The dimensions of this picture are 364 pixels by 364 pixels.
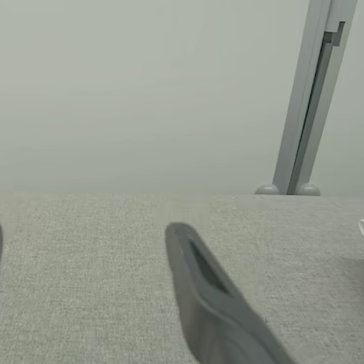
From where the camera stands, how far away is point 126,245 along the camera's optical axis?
13.41 inches

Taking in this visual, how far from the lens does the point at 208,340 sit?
0.078 m

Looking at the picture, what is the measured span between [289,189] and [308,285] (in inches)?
19.36

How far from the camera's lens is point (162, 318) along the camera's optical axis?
0.874 ft

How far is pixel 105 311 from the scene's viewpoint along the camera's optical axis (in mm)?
267

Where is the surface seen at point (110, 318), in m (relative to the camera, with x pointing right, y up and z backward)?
(-0.044, -0.086, -0.261)

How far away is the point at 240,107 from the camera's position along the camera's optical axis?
70.8 cm

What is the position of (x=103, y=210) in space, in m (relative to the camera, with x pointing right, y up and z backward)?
(-0.073, -0.027, -0.399)

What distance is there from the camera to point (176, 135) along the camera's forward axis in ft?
2.344

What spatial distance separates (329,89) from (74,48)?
15.59 inches

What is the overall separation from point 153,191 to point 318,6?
0.367 meters

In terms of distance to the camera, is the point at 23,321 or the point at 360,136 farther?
the point at 360,136

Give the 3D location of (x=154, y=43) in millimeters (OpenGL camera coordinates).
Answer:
(-42, 205, -650)

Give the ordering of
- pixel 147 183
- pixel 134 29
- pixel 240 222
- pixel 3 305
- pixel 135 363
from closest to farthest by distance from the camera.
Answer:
pixel 135 363 < pixel 3 305 < pixel 240 222 < pixel 134 29 < pixel 147 183

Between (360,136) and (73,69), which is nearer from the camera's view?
(73,69)

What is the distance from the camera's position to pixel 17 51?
24.80 inches

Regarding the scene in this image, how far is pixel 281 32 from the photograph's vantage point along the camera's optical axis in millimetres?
667

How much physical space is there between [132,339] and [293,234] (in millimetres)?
184

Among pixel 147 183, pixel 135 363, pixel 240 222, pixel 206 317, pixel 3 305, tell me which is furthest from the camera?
pixel 147 183

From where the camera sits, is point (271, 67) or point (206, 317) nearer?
point (206, 317)

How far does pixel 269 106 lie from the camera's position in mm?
712

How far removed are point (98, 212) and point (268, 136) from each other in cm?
41.3

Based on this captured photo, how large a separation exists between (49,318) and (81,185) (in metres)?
0.488
